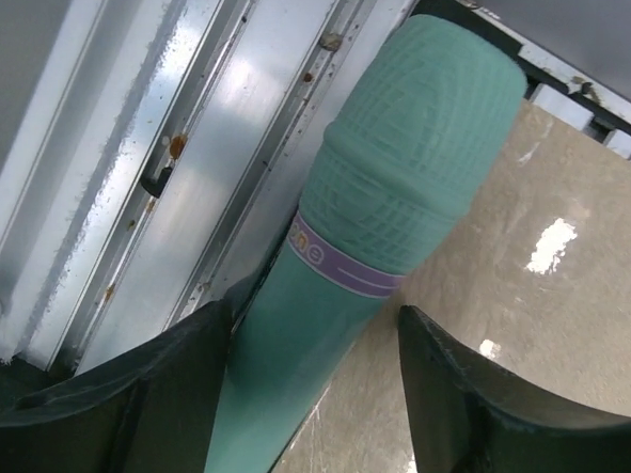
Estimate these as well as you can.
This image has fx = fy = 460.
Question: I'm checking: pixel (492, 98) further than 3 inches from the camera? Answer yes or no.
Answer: Yes

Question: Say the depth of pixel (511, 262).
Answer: 5.8 inches

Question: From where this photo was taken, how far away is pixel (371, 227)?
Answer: 4.4 inches

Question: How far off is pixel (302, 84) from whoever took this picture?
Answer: 5.5 inches

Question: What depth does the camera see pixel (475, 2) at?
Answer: 5.7 inches

